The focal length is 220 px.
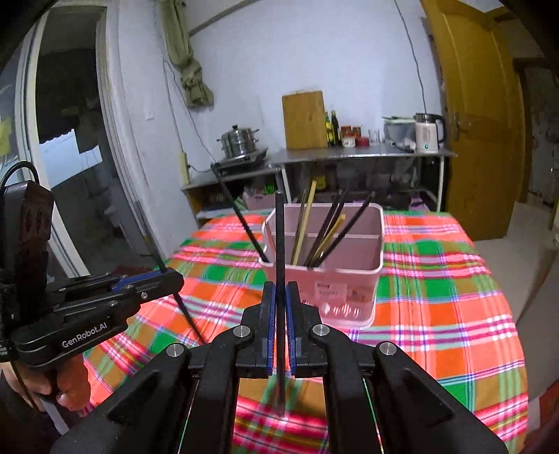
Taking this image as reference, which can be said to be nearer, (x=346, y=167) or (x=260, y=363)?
(x=260, y=363)

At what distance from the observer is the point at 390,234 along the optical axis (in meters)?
0.433

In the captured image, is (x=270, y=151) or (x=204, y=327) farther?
(x=270, y=151)

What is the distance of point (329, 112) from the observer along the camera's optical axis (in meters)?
1.377

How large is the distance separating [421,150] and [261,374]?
1357 mm

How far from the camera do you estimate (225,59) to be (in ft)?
4.211

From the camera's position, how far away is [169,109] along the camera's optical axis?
1210 mm

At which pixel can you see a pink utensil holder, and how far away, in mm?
[349,276], 219 mm

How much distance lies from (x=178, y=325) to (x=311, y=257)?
259 mm

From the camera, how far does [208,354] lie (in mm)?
65

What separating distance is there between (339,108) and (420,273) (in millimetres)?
1458

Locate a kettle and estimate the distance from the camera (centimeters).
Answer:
(428, 133), 89.7 centimeters

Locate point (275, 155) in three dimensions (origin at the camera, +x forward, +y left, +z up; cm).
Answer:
(142.9, 1.6, 54.7)

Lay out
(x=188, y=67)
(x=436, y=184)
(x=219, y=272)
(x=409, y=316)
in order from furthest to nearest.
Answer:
(x=188, y=67) → (x=436, y=184) → (x=219, y=272) → (x=409, y=316)

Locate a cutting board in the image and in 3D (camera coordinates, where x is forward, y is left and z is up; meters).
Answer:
(304, 119), at (1.415, -0.194, 0.849)

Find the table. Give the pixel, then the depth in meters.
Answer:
(454, 297), 0.241 meters

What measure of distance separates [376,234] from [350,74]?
1.555 metres

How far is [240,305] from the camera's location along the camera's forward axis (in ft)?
1.120

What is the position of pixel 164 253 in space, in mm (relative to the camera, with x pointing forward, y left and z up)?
(1366, 802, -135)

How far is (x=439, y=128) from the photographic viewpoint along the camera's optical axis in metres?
0.870

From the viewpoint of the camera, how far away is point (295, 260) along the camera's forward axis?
270 mm
